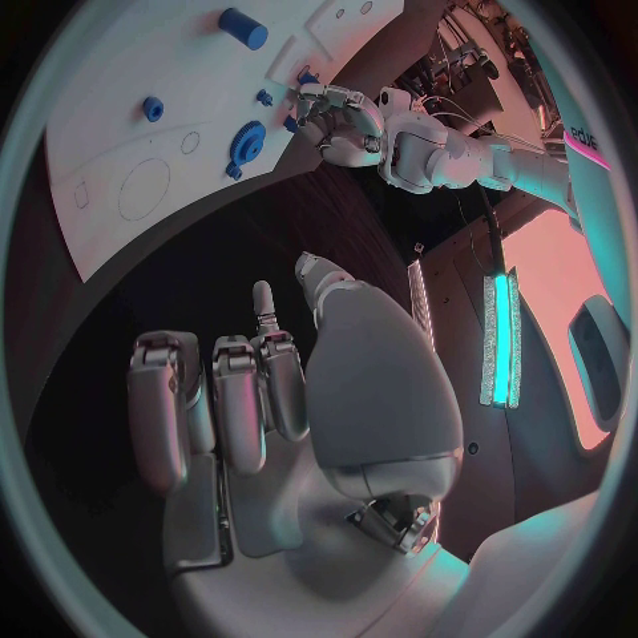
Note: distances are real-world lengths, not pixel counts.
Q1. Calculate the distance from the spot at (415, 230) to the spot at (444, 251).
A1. Approximately 51 cm

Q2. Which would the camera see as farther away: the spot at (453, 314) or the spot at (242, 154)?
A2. The spot at (453, 314)

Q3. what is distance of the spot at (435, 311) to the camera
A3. Approximately 174 cm

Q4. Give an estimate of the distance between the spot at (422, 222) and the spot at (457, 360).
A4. Approximately 180 cm

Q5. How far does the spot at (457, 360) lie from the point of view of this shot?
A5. Approximately 124 cm

